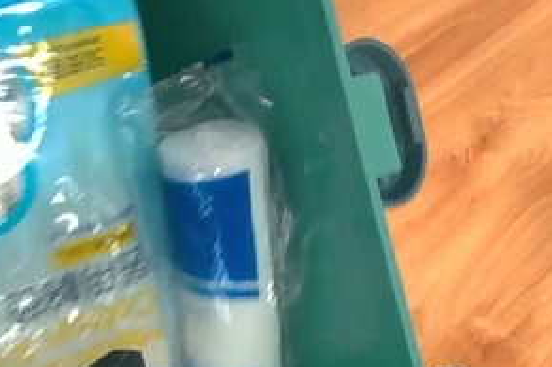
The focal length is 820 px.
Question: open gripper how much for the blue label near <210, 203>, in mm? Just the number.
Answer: 23

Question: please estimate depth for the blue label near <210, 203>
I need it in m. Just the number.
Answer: 0.224

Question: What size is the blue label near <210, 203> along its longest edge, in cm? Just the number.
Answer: 3.4

